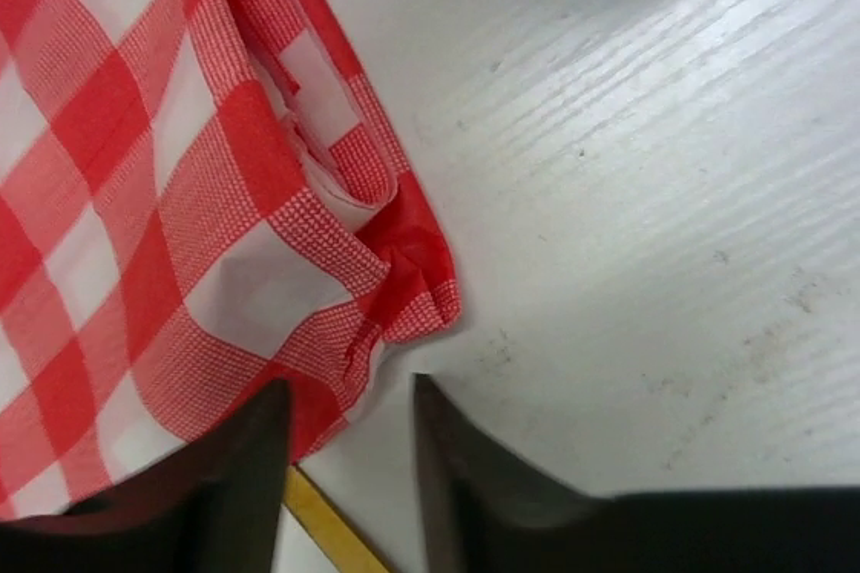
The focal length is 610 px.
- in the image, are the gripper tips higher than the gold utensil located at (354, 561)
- Yes.
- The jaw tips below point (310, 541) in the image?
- No.
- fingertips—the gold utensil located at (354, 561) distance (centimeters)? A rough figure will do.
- About 6 centimeters.
